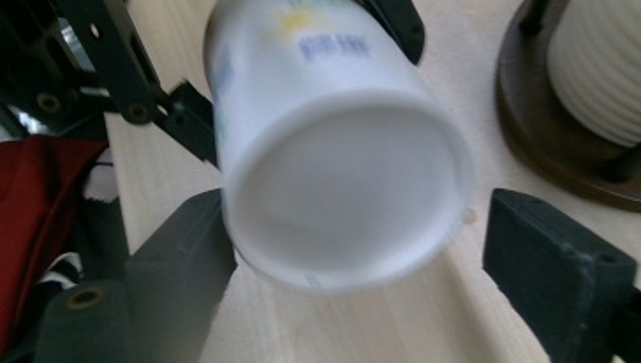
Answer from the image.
### How far back from the lens is pixel <626, 219>?
(a) 13.5 centimeters
(b) 56.7 centimeters
(c) 27.6 centimeters
(a) 13.5 centimeters

### Say which is more distant from the camera: pixel <456, 76> or pixel <356, 88>.
(a) pixel <356, 88>
(b) pixel <456, 76>
(b) pixel <456, 76>

### Guess how far pixel <485, 295> is from the lens.
(a) 14.1 centimeters
(b) 62.7 centimeters
(c) 29.7 centimeters
(d) 6.7 centimeters
(a) 14.1 centimeters

### how far away is pixel <508, 168> from pixel <626, 219>
(a) 4.3 centimeters
(b) 1.8 centimeters
(c) 1.2 centimeters
(d) 2.8 centimeters
(a) 4.3 centimeters

### Estimate depth: pixel <508, 168>.
(a) 15.0 centimeters
(b) 10.0 centimeters
(c) 6.6 centimeters
(a) 15.0 centimeters

### what depth is pixel <388, 124> at
(a) 7.8 centimeters
(b) 15.9 centimeters
(c) 3.8 centimeters
(d) 1.9 centimeters
(a) 7.8 centimeters

